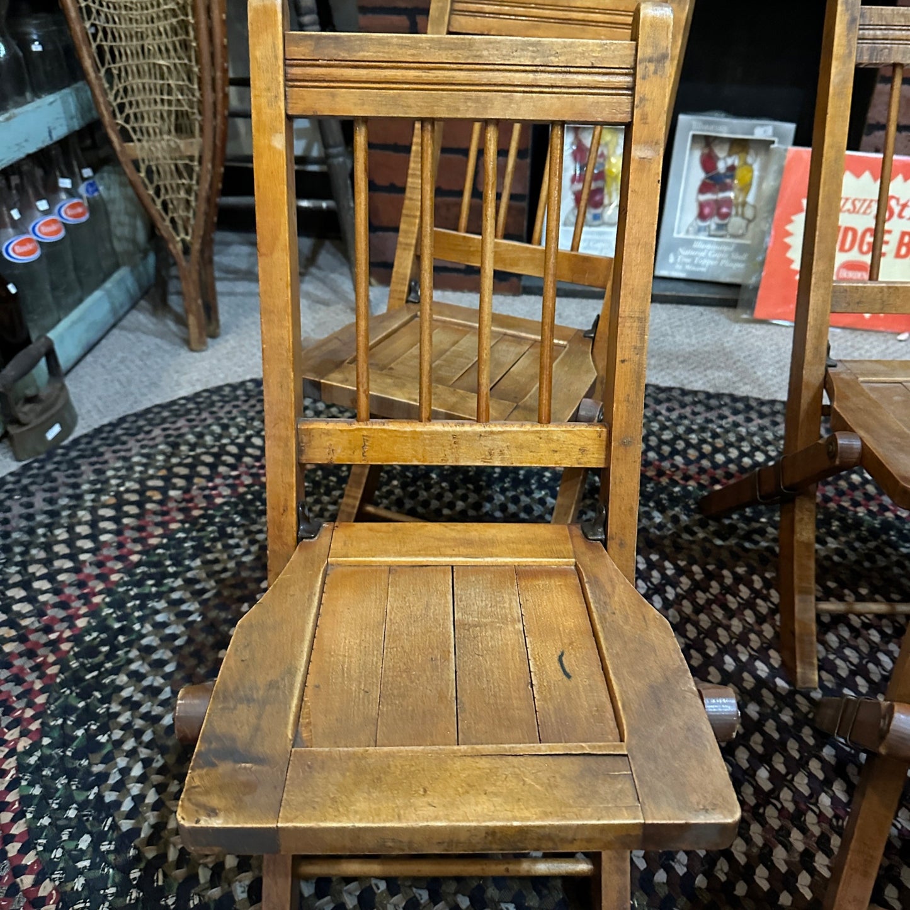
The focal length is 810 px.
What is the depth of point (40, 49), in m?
1.735
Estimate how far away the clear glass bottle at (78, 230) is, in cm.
188.1
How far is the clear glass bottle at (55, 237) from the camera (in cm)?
174.4
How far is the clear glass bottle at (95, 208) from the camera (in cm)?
203.7
